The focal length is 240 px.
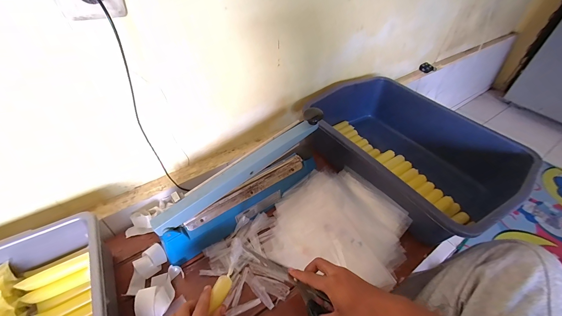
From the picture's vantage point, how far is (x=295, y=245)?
53.2cm

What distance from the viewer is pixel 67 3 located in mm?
336

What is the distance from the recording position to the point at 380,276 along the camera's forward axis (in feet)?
1.60

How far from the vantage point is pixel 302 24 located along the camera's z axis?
59.7 cm

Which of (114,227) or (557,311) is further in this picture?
(114,227)

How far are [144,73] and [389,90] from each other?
71.0 cm

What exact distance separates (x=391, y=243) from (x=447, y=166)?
34.6 cm

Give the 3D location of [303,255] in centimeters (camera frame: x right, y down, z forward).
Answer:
(4.9, 20.9, 51.7)

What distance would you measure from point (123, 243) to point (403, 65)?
1141 mm

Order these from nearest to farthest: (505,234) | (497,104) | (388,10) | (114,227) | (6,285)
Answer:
(6,285), (114,227), (388,10), (505,234), (497,104)

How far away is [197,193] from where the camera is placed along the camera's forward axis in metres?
0.47

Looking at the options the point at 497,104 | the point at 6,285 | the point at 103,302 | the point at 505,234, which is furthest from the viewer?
the point at 497,104

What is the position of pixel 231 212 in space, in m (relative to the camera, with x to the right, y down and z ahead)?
(-0.109, 0.119, 0.534)

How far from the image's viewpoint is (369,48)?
32.04 inches

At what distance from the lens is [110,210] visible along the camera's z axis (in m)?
0.55

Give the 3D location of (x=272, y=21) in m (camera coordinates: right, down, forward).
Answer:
(-0.020, -0.311, 0.554)

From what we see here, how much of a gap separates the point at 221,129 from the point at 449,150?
2.156 ft

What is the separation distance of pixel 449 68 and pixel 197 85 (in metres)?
1.29

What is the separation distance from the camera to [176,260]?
49.6 cm

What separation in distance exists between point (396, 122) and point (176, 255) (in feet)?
2.47

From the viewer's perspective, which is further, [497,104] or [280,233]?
[497,104]

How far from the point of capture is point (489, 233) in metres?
0.94
